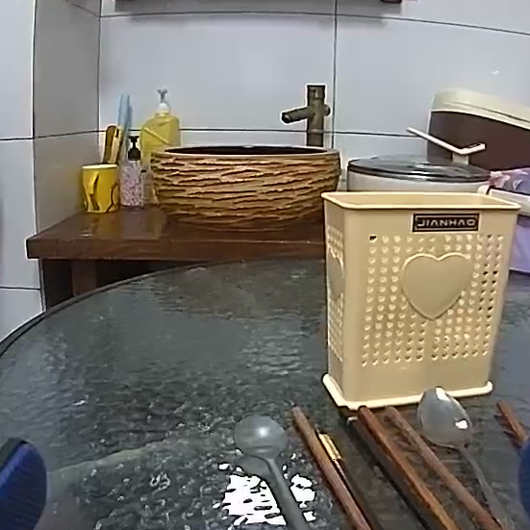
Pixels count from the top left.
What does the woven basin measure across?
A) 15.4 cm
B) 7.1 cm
A
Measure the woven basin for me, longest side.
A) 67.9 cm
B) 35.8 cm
B
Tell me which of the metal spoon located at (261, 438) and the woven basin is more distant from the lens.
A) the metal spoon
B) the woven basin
B
